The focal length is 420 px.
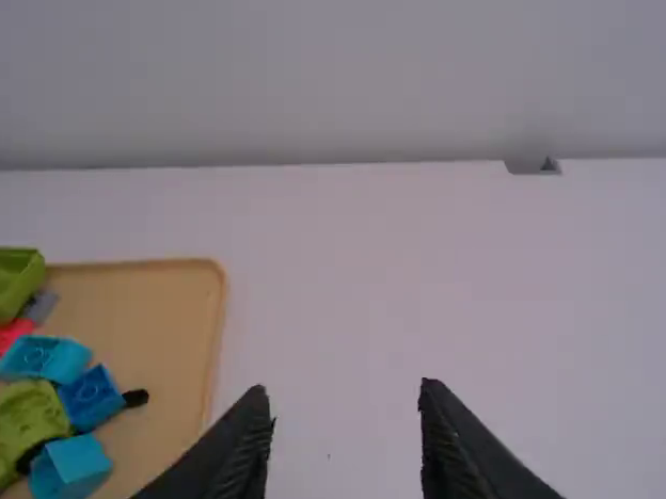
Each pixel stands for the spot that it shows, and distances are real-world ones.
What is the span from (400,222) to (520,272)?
13.1cm

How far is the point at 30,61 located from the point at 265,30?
0.259m

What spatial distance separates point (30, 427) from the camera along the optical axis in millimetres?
284

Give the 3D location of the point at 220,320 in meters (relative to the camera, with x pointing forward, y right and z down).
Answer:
(0.366, -0.098, 0.062)

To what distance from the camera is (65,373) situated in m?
0.318

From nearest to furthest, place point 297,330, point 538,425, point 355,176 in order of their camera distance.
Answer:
point 538,425
point 297,330
point 355,176

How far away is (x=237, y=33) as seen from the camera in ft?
1.445

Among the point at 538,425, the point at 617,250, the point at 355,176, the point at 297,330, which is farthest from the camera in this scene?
the point at 355,176

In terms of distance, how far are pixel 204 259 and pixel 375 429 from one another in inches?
8.80

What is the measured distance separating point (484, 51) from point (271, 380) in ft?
1.336

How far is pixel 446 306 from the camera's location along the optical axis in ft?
1.231

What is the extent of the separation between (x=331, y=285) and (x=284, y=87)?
0.244m

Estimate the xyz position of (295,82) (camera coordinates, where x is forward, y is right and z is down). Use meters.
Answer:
(0.479, -0.043, -0.191)

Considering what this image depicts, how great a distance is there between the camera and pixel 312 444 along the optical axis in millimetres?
296

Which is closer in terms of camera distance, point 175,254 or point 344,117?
point 175,254

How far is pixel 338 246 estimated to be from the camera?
1.408 feet

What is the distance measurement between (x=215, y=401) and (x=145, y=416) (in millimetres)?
50

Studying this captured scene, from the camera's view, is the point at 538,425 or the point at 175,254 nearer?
the point at 538,425

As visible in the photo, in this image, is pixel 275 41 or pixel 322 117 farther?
pixel 322 117

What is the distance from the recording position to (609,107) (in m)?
0.502

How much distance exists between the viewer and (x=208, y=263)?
408 millimetres

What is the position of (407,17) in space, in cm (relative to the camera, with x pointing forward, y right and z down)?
(43.0, 7.7, -24.1)

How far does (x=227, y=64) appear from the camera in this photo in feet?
1.521
